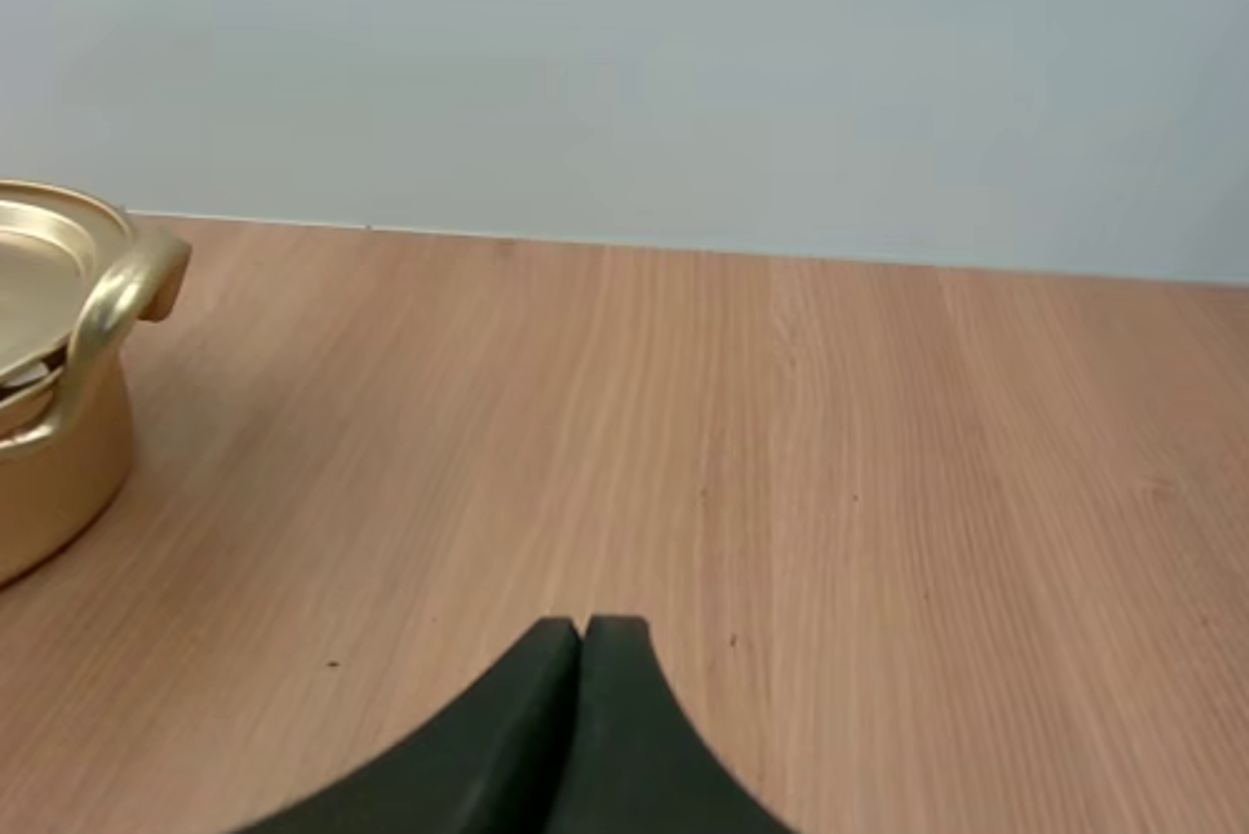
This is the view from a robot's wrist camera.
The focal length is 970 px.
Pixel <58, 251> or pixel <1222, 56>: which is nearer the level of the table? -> pixel <58, 251>
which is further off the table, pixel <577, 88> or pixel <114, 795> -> pixel <577, 88>
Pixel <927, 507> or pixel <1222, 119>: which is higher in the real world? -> pixel <1222, 119>
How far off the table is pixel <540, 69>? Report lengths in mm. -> 85 mm
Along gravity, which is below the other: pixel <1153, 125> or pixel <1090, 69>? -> pixel <1153, 125>
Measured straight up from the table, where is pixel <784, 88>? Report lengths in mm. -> 82 mm
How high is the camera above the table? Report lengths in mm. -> 219 mm
